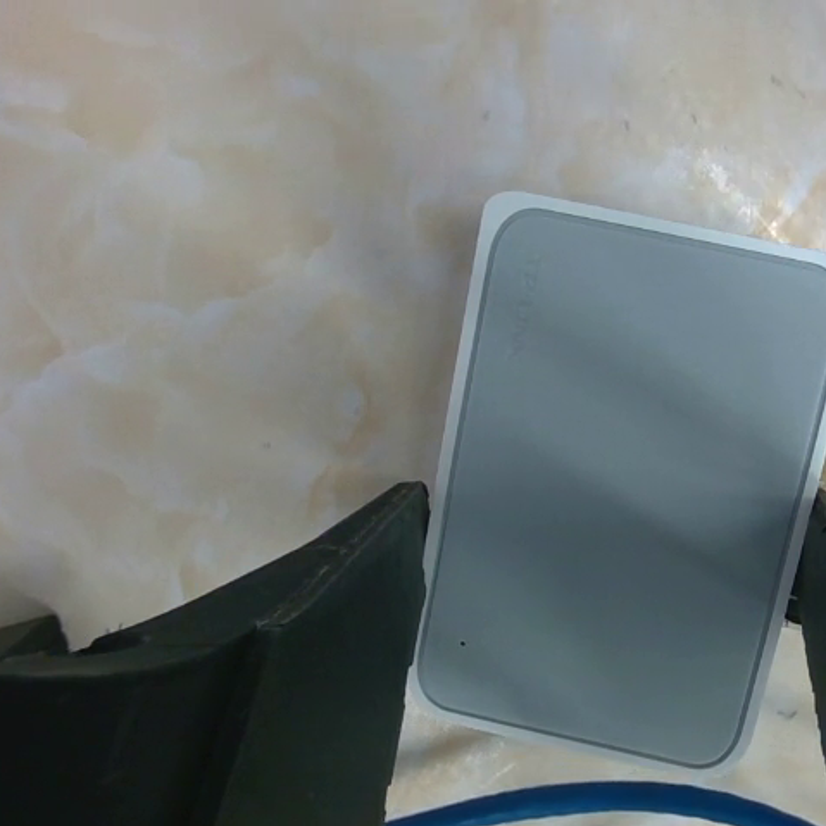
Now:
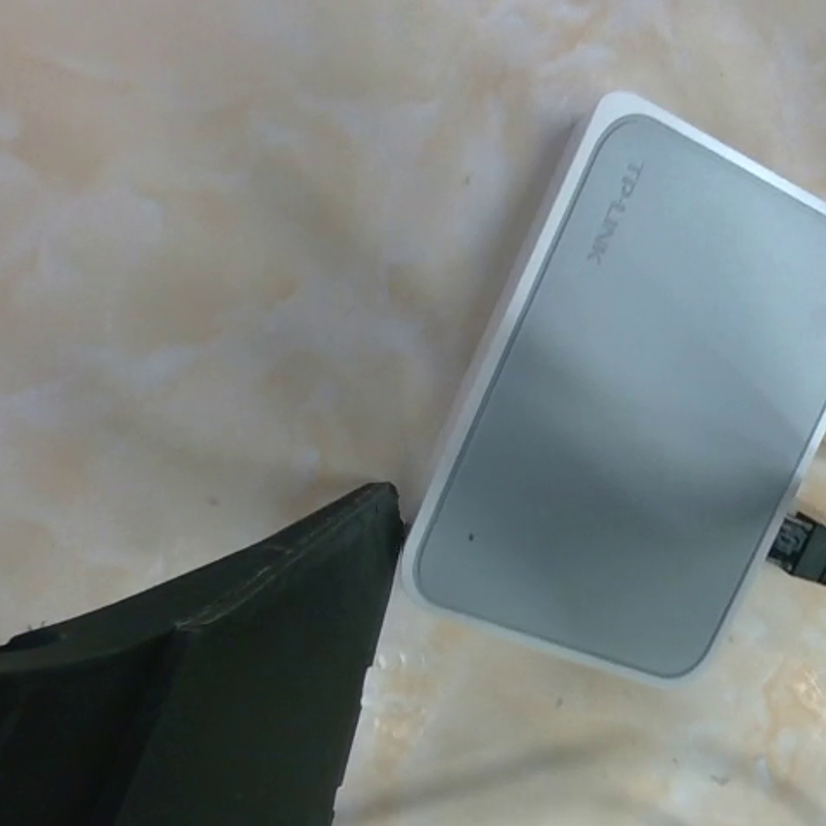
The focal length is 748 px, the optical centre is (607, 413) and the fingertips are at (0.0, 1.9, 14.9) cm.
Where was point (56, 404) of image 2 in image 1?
[118, 359]
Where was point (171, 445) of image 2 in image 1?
[225, 393]
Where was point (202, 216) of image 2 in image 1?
[237, 170]
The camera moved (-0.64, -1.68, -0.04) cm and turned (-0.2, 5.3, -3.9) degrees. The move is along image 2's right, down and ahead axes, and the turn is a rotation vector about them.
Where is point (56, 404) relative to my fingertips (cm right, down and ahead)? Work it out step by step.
Match in image 1: (118, 359)
Lens distortion: small
Corrected for the turn = (118, 359) rotated by (0.2, -5.3, 3.9) degrees = (18, 315)
Disparity in y = 315 - 404 = -89 px
Pixels from centre = 315 - 413 = -98 px
Depth = (focal length * move down - pixels from centre * move ahead) / disparity = (748 * (-1.68) - (-98) * (-0.04)) / (-89) = (-1256.64 - 3.92) / (-89) = -1260.56 / (-89) = 14.2 cm
Right of the camera = (x - centre x) * depth / focal length = (56 - 607) * 14.2 / 748 = -10.5 cm
Down from the camera = (y - centre y) * depth / focal length = (404 - 413) * 14.2 / 748 = -0.2 cm
Offset = (right, down, depth) - fingertips = (-10.5, -0.2, 14.2) - (0.0, 1.9, 14.9) = (-10.5, -2.1, -0.7) cm
Between the fingers? no
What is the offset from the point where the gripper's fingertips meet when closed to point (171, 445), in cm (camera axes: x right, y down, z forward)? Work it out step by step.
Match in image 1: (225, 393)
Lens distortion: small
Corrected for the turn = (225, 393) rotated by (0.2, -5.3, 3.9) degrees = (136, 359)
Disparity in y = 359 - 445 = -86 px
Pixels from centre = 359 - 413 = -54 px
Depth = (focal length * move down - pixels from centre * move ahead) / disparity = (748 * (-1.68) - (-54) * (-0.04)) / (-86) = (-1256.64 - 2.16) / (-86) = -1258.8 / (-86) = 14.6 cm
Right of the camera = (x - centre x) * depth / focal length = (171 - 607) * 14.6 / 748 = -8.5 cm
Down from the camera = (y - centre y) * depth / focal length = (445 - 413) * 14.6 / 748 = 0.6 cm
Offset = (right, down, depth) - fingertips = (-8.5, 0.6, 14.6) - (0.0, 1.9, 14.9) = (-8.5, -1.3, -0.3) cm
Between the fingers? no
